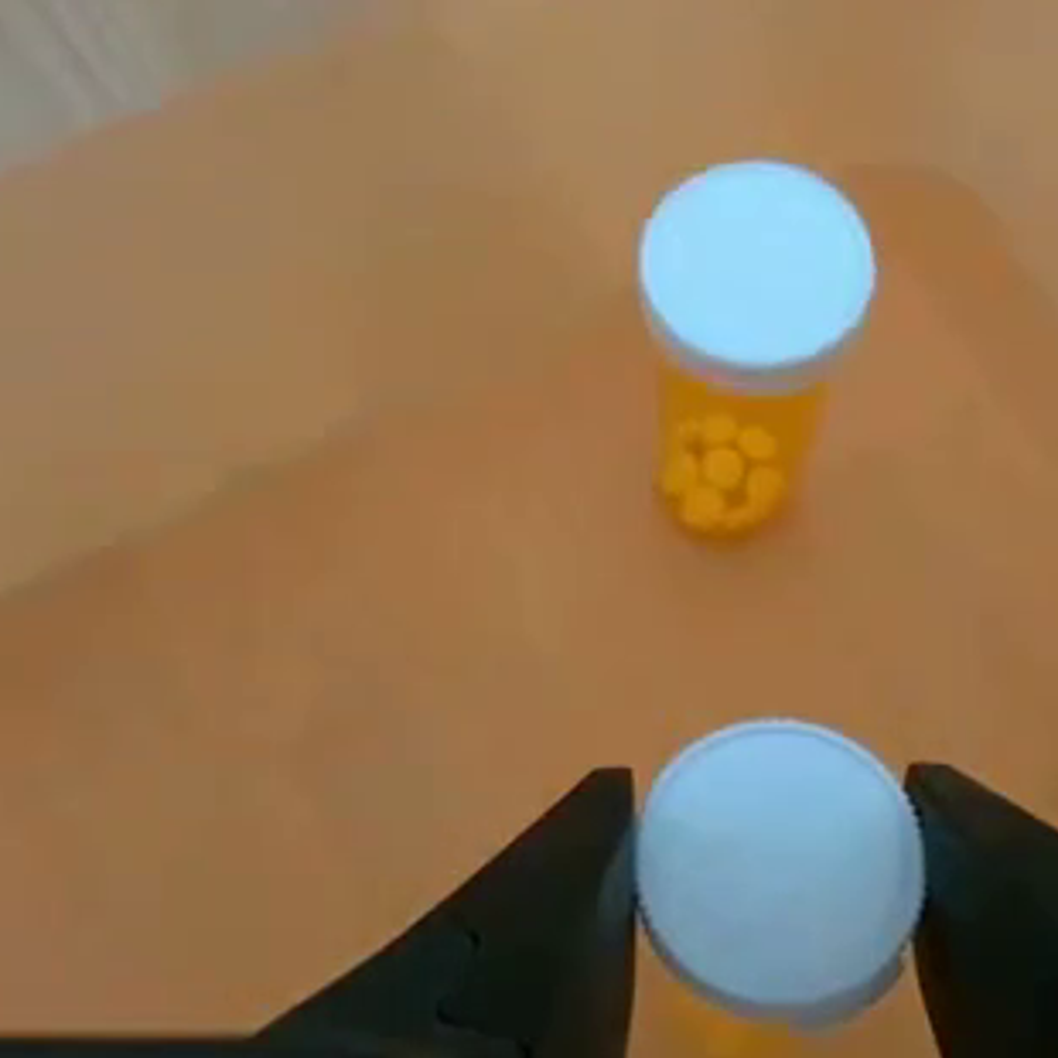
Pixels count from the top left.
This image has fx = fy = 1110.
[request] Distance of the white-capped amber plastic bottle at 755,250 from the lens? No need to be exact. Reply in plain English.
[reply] Looks like 12 centimeters.
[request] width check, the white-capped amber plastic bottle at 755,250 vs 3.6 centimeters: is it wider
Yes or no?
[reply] no
